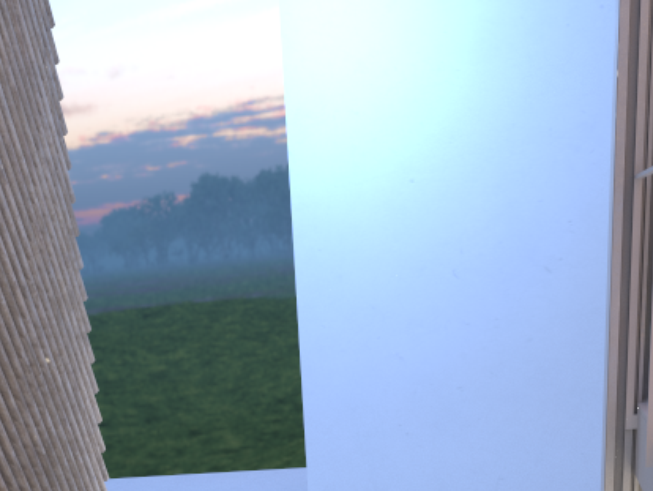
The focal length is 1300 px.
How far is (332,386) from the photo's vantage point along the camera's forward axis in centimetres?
968

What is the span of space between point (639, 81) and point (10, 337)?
1.92 meters

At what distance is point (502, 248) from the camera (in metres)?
9.53

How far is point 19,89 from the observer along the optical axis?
4.68 metres

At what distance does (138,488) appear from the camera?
11.8m

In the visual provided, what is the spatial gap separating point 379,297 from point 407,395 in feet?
2.20

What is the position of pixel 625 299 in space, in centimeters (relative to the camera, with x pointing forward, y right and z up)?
(332, 70, -13)

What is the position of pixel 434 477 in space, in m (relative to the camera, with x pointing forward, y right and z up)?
(9.59, 0.80, -1.53)

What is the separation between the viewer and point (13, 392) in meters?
4.09

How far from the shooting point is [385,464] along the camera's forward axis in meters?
9.63

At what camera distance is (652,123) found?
3.30 m

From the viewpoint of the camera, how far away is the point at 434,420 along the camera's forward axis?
9.59 m

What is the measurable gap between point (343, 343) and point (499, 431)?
1.25 meters

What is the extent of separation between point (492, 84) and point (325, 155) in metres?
1.12

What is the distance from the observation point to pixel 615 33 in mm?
3392

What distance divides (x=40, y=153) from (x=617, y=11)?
7.17 feet

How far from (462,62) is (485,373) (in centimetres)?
187

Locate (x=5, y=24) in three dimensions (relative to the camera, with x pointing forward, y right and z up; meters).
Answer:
(4.63, -1.00, 0.63)
